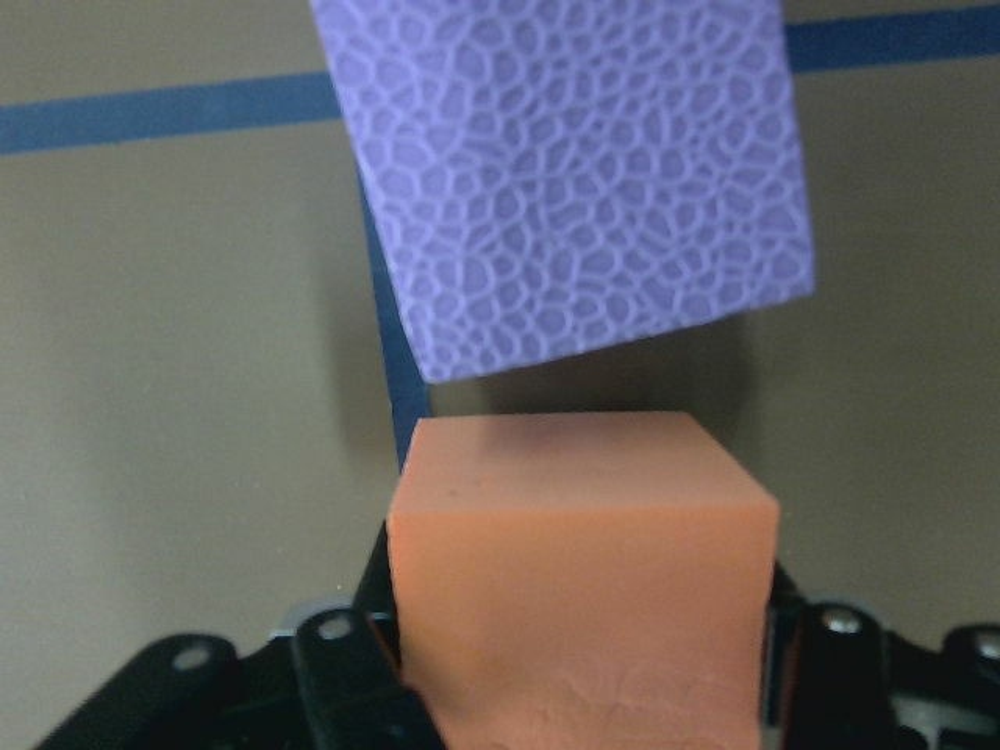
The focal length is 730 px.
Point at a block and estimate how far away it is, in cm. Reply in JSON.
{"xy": [582, 558], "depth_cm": 11.5}
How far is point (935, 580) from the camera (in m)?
0.187
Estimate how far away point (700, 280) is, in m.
0.102
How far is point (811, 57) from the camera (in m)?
0.153
